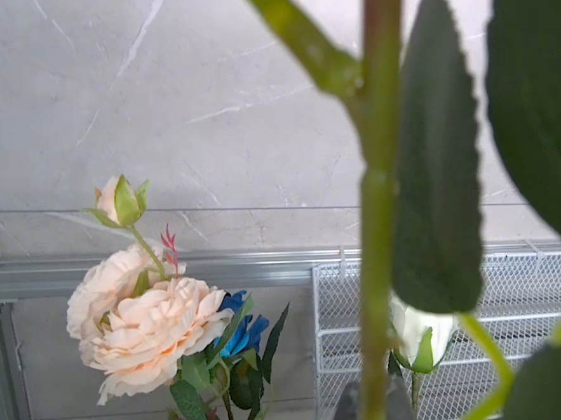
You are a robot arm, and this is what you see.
Prompt: What distance separates the spot at pixel 509,172 from the camera?
Response: ~2.4 in

Prompt: Checking: how far is the spot at pixel 383,355 from my camera right now?
Response: ~2.8 in

Prompt: What's the distance from my viewpoint to the spot at pixel 129,130?
Response: ~19.1 in

Prompt: How far is the spot at pixel 63,105 from where the picture was taken?
Response: ~18.8 in

